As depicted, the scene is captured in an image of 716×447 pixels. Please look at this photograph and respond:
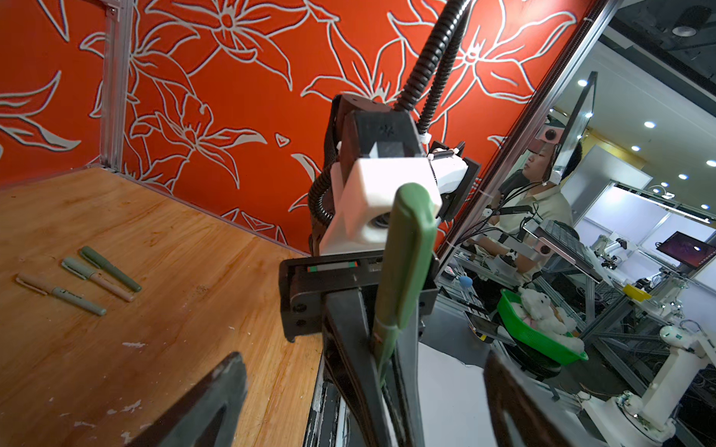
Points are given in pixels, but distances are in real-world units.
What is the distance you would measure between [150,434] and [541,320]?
1.461 meters

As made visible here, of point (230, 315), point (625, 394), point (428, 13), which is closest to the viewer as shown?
point (230, 315)

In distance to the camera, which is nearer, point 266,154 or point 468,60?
point 468,60

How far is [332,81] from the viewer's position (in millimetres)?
655

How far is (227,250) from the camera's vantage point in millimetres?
651

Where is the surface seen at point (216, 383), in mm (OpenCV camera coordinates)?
(-43, 46, 81)

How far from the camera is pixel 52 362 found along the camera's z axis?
34.7 cm

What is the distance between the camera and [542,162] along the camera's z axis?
66.9 centimetres

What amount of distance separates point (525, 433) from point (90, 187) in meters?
0.885

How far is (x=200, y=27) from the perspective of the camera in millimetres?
622

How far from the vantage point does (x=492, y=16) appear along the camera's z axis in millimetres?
577

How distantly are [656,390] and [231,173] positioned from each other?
1252 mm

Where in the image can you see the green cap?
[409, 250]

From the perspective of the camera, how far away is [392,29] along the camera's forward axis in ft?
1.974

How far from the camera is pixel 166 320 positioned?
0.453m

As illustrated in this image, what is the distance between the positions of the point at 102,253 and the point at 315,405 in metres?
0.484

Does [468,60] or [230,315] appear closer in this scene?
[230,315]

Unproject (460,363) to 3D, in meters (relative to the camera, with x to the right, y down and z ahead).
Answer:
(0.270, 0.345, 0.686)
